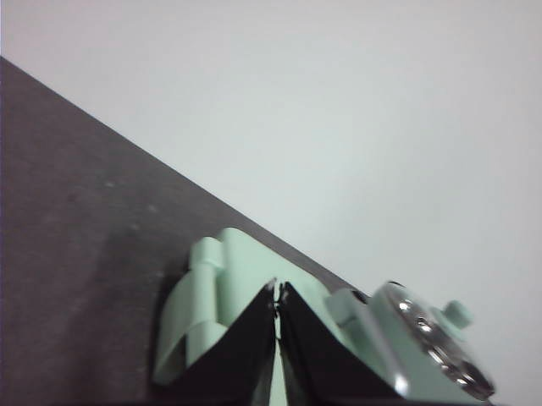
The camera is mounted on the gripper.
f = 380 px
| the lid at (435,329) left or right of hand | Right |
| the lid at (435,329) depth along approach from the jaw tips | 25 cm |
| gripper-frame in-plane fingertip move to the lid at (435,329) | Right: 17 cm and down: 21 cm |
